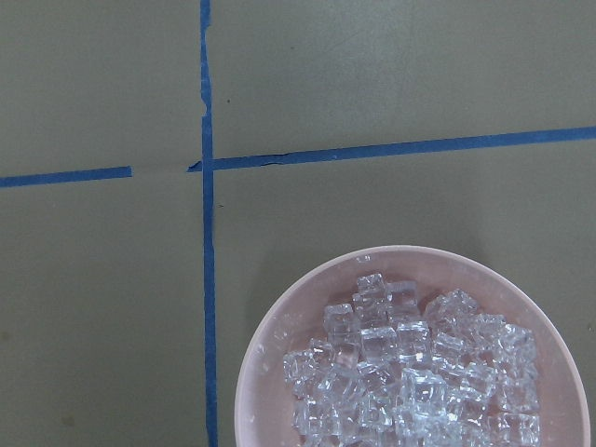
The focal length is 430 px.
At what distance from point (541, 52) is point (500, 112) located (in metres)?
0.063

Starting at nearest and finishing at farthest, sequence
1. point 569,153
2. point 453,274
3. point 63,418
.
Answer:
point 453,274
point 569,153
point 63,418

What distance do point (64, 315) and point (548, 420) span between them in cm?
38.9

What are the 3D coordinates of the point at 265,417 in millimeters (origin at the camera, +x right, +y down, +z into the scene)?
(-23, 133, 293)

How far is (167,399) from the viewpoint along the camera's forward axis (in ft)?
1.206

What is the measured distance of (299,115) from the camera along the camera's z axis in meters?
0.383

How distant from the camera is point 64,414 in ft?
1.237

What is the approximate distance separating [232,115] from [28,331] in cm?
27.1

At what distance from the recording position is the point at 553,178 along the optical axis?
1.153 ft

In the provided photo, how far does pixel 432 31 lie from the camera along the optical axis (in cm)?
37.8

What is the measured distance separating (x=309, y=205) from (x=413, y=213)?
8.8 centimetres

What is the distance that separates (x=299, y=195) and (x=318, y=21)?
0.526 feet

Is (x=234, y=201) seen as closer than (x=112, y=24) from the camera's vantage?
Yes

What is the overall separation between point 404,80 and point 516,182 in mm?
128

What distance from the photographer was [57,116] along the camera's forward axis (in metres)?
0.412

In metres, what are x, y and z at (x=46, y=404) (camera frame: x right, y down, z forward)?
(-0.224, 0.162, 0.380)

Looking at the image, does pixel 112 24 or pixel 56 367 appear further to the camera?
pixel 112 24

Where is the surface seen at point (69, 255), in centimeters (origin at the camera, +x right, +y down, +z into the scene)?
(-21.1, 3.1, 39.4)

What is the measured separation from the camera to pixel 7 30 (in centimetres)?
43.1

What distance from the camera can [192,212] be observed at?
1.262 ft

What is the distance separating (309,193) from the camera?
374 mm

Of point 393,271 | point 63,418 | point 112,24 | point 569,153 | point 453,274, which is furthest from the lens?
point 112,24

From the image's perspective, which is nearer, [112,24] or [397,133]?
[397,133]
